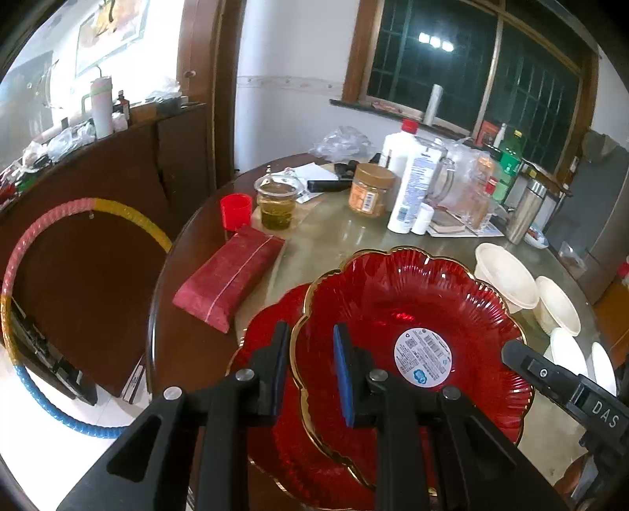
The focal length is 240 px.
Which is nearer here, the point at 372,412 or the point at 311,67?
the point at 372,412

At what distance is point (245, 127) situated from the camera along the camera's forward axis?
5.056ft

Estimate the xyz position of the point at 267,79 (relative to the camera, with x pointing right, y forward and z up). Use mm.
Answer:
(-303, 1281, 1277)

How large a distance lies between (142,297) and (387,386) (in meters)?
1.108

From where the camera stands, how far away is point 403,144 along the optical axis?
14.30 inches

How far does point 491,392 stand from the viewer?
0.110 m

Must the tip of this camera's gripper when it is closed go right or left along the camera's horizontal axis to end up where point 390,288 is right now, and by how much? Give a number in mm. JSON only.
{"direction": "right", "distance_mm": 54}

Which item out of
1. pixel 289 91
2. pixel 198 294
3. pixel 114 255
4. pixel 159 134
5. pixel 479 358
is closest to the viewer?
pixel 479 358

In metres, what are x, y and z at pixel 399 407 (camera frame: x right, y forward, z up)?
(0.027, 0.061, -0.043)

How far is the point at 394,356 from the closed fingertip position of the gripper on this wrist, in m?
0.055

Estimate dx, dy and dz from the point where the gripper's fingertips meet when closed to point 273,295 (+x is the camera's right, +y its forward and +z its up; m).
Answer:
(-0.048, 0.169, -0.002)

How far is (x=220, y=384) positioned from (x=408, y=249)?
0.480ft

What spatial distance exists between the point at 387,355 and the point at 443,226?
37.6 centimetres

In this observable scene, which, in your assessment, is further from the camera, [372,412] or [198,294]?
[198,294]

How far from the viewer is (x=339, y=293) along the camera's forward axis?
0.475ft

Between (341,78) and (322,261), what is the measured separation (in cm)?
145.6

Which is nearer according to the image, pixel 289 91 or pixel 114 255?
pixel 114 255

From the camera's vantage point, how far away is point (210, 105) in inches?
41.94

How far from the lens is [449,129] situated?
126.1 centimetres

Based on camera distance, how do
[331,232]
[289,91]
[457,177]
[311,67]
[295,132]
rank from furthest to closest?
[295,132], [289,91], [311,67], [457,177], [331,232]

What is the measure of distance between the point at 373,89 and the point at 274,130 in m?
0.765

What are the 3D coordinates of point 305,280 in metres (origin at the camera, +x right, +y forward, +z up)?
(-0.009, 0.323, -0.020)

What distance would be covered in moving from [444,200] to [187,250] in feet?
1.794

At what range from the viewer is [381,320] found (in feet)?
0.499

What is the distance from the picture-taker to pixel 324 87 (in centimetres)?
125.6

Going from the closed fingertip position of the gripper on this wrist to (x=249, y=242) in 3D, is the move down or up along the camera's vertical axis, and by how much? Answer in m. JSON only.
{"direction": "up", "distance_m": 0.069}

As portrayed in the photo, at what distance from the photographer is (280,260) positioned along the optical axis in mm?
345
